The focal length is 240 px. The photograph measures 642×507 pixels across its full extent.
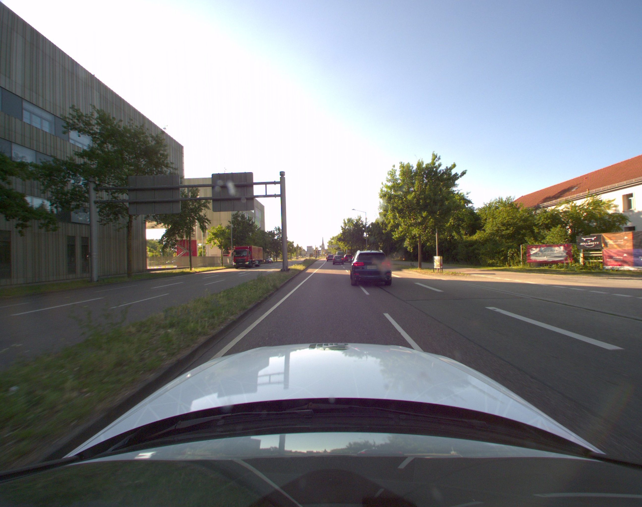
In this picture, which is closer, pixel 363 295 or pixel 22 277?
pixel 363 295

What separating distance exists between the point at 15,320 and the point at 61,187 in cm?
1664

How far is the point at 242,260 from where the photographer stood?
36163 mm

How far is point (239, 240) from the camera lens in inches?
1889

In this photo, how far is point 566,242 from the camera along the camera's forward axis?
18788 millimetres

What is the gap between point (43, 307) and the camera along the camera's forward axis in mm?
8914

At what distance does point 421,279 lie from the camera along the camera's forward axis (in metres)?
14.4

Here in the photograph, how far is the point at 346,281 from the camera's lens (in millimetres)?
13644

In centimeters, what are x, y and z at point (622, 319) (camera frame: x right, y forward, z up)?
(667, 540, -150)

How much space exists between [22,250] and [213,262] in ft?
111

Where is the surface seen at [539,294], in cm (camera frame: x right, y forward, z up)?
(759, 850, -149)

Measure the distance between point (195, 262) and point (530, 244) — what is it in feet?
161

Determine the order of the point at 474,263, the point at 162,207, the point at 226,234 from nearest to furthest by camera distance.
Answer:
the point at 162,207
the point at 474,263
the point at 226,234

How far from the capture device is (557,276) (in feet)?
45.7

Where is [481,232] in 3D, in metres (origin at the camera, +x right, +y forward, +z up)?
(17.56, 27.04, 2.22)

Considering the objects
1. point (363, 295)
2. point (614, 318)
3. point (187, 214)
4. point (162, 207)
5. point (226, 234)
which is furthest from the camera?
point (226, 234)

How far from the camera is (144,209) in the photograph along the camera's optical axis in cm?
1877

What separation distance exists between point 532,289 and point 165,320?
12.6m

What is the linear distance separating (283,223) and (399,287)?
1051cm

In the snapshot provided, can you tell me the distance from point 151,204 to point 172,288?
963cm

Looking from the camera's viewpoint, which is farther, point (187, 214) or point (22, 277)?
point (187, 214)

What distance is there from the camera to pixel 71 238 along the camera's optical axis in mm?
23185

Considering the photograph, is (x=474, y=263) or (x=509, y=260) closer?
(x=509, y=260)
